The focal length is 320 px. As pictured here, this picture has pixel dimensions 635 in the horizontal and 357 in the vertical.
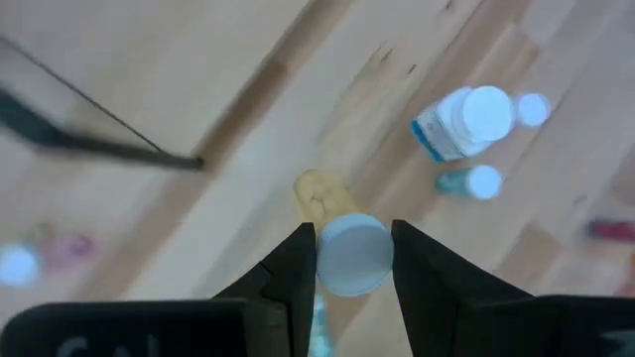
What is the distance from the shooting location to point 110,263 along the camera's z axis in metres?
0.27

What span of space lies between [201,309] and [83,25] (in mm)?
285

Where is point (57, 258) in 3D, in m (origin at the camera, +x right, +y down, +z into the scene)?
(-0.221, 0.064, 0.267)

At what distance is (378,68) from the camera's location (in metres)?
0.30

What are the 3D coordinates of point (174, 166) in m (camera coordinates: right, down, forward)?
(-0.127, -0.014, 0.279)

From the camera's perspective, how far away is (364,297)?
11.61 inches

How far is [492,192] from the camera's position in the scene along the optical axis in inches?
9.63

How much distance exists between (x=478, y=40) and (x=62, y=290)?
44.1 centimetres

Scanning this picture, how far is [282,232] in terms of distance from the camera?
28.8 centimetres

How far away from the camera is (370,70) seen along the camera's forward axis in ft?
0.98

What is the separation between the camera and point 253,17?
0.813ft

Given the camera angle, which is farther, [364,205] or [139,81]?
[364,205]

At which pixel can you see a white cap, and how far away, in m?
(349, 254), 0.099 m

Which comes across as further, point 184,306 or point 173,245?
point 173,245

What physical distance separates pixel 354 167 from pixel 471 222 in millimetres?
126

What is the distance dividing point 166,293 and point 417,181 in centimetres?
24.6

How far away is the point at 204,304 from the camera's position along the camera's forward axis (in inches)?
1.40

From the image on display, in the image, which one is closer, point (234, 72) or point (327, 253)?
point (327, 253)
